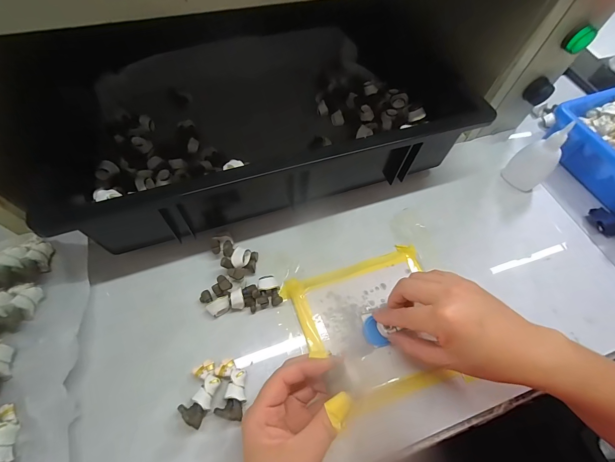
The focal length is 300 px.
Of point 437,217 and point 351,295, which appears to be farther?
point 437,217

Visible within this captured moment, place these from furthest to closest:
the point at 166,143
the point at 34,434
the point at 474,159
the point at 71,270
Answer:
the point at 474,159, the point at 166,143, the point at 71,270, the point at 34,434

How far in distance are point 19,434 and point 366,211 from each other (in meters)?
0.369

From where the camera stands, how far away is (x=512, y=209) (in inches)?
15.49

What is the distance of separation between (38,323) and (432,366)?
0.349 m

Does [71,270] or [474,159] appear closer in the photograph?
[71,270]

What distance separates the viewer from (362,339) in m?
0.299

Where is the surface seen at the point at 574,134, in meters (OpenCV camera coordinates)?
(0.365, -0.132, 0.408)

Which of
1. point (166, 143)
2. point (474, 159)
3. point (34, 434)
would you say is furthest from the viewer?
point (474, 159)

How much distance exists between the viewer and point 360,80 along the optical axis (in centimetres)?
44.7

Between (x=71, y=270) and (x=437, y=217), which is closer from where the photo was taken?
(x=71, y=270)

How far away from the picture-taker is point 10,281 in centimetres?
27.2

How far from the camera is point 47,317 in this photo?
0.272 metres

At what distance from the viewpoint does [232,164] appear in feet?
1.078

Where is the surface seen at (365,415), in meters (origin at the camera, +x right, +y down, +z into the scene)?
(0.053, 0.167, 0.271)

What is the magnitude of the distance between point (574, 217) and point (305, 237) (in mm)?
358

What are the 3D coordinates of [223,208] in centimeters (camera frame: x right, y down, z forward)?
(-9.9, -2.6, 35.3)

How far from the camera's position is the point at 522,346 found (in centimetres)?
22.9

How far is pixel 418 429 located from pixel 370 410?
0.143 feet

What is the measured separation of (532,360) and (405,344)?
9.4cm

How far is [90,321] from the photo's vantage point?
279 millimetres

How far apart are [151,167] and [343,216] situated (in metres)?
0.235

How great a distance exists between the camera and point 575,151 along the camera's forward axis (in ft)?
1.358
